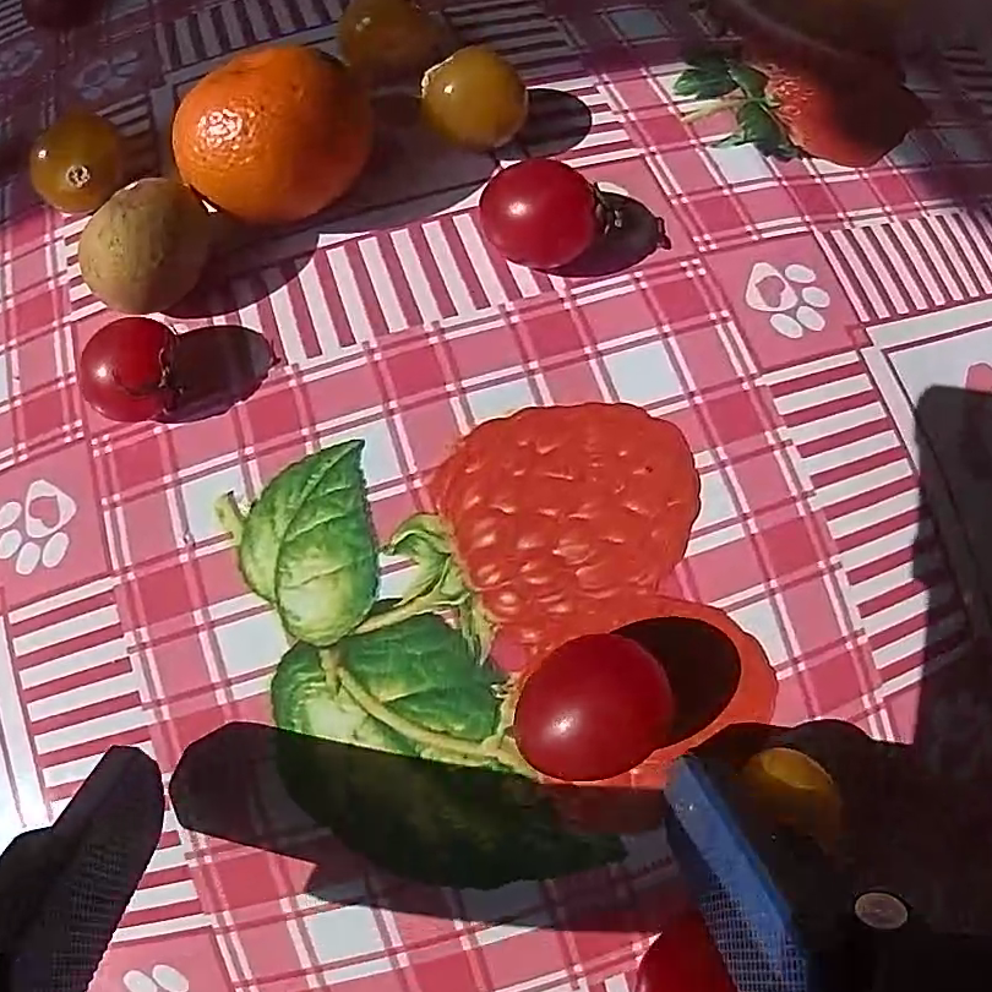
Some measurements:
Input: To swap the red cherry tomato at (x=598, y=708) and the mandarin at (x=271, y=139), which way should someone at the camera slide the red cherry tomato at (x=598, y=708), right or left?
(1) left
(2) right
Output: (1) left
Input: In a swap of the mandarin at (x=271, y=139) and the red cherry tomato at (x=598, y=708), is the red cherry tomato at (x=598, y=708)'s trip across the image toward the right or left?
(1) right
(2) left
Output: (2) left
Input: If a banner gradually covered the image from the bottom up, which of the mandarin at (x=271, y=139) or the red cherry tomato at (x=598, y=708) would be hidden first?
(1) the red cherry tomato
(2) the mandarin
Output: (1) the red cherry tomato
